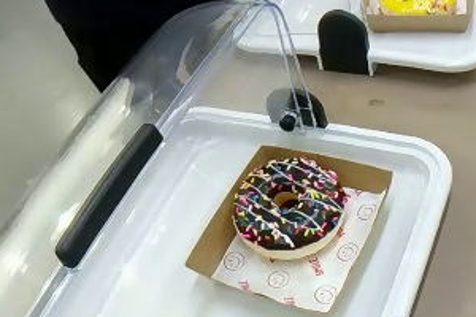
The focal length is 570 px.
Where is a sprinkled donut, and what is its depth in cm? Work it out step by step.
Pixel: (289, 203)
Edge pixels: (264, 256), (312, 161)
Size in the image = sqrt((312 - 264)^2 + (256 - 161)^2) = 106 px
Real size: about 9.2 cm
Depth = focal length * real size / size in the image = 570 * 9.2 / 106 = 49.5 cm
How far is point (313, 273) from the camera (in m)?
0.449
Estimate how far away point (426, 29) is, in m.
0.611
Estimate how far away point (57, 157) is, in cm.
37.3
